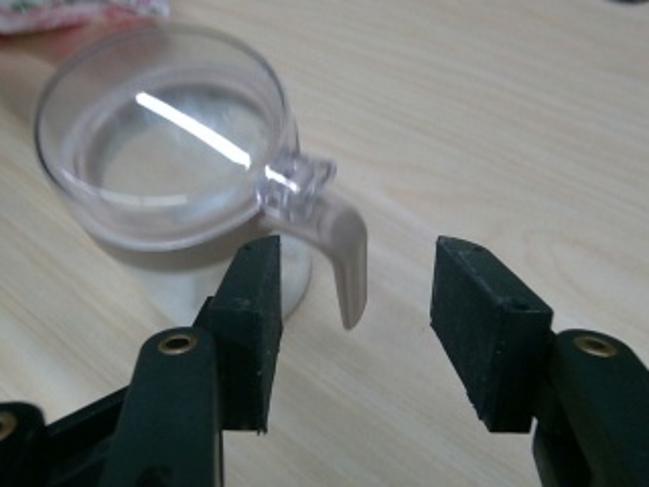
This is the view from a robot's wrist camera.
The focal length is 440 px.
### pixel <577, 39> further than 20 centimeters from cam
(Y/N)
Y.

### How far does the camera sit from pixel <633, 149>? (in centimetres) No need to be exact.
Approximately 26 centimeters.

### From pixel <577, 39>, how far is pixel <459, 445>? (in centimetres) No need to be exact.
Close to 29 centimeters.

### What's the range from the camera to pixel <416, 130>? (in centimetres) No need to be exact.
27 centimeters or so.

### Find the depth of pixel <268, 291>. (in centimetres) No need to be exact.
Roughly 8 centimeters from the viewpoint.

### Give the depth of pixel <102, 289> relative to the camera. (in centimetres) No need to be exact.
Roughly 22 centimeters from the viewpoint.

### Estimate the true distance between pixel <520, 412> and pixel <416, 130>. (in centimetres) No need to be exact.
Close to 22 centimeters.

